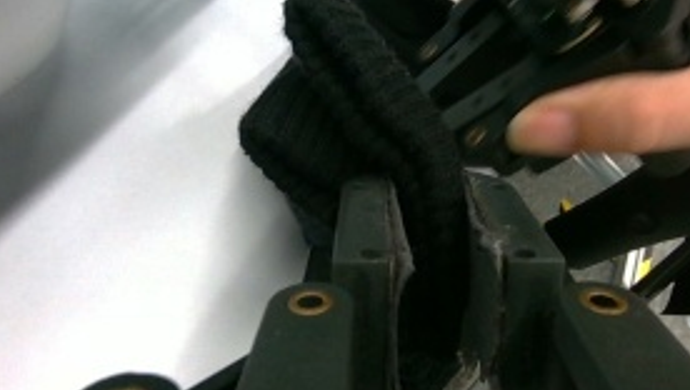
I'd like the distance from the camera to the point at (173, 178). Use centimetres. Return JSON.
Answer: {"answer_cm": 20.4}
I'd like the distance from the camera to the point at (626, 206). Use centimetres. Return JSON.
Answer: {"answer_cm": 42.3}
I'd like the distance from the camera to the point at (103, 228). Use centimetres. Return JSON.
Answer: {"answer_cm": 18.8}
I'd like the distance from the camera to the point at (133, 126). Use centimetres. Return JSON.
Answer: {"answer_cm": 20.1}
